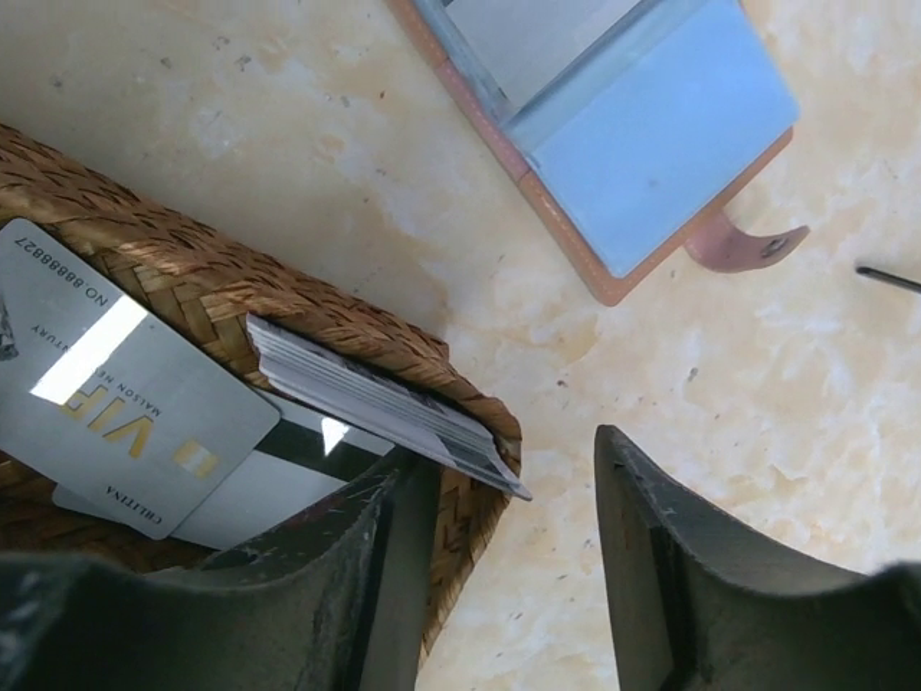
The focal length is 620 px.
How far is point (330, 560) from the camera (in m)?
0.071
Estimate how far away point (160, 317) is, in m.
0.178
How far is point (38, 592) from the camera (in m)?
0.032
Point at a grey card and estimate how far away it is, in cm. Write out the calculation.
Location: (61, 373)
Edges: (24, 461), (141, 307)
Apparent size = √((141 - 24)² + (461 - 307)²) = 193 px
True size ≈ 5.3 cm
Distance = focal length × true size / apparent size = 620 × 5.3 / 193 = 17.0 cm
